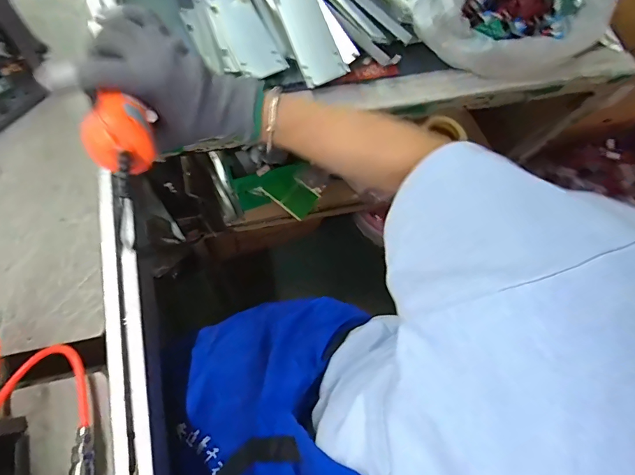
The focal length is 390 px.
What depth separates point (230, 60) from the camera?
524mm

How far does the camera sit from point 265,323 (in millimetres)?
546

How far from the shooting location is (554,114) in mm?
774

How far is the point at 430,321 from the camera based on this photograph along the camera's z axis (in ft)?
0.669

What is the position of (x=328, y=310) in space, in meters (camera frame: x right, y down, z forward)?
(0.012, 0.093, 0.521)

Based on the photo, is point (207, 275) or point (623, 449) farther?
point (207, 275)

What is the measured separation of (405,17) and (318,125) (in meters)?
0.310

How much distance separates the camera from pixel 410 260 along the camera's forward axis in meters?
0.272

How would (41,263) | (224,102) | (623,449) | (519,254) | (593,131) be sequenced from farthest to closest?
(593,131), (41,263), (224,102), (519,254), (623,449)

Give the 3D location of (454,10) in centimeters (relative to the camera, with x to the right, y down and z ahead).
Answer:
(18.7, -31.5, 54.8)

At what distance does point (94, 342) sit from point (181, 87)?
0.326 metres

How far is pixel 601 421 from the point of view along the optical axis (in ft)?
0.471

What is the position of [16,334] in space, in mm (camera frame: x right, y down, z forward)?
(-352, 114, 430)

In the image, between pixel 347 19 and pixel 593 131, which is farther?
pixel 593 131

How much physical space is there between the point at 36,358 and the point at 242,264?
2.624 feet

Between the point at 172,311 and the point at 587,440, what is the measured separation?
3.735ft

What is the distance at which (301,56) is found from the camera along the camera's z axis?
0.530 metres

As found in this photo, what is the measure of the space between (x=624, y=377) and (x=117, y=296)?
466mm

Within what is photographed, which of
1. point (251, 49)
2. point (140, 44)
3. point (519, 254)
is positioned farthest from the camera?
point (251, 49)

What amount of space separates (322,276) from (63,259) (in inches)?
35.10

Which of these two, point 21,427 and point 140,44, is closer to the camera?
point 140,44

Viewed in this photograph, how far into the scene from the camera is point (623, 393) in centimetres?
14.2

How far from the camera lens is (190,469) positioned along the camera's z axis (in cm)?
51.4
